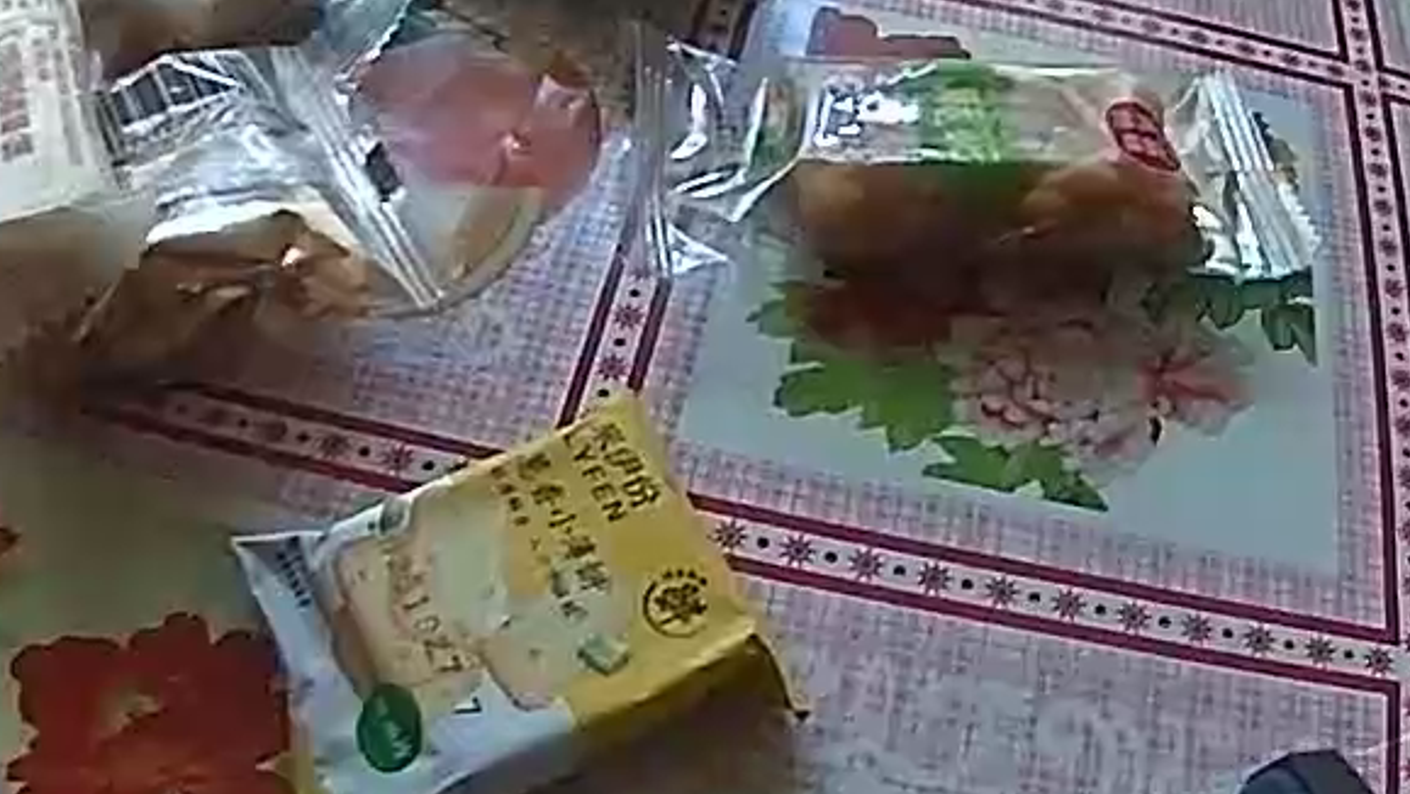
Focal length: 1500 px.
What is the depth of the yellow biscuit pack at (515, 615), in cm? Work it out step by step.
True span ≈ 5.5 cm
Endpoints: (294, 722), (703, 526)
Span in the image = √((703 − 294)² + (722 − 526)²) = 454 px
Depth = focal length × true span ÷ span in the image = 1500 × 5.5 ÷ 454 = 18.2 cm
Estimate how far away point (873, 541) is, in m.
0.199
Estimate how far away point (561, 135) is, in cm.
24.5
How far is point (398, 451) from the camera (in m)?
0.208
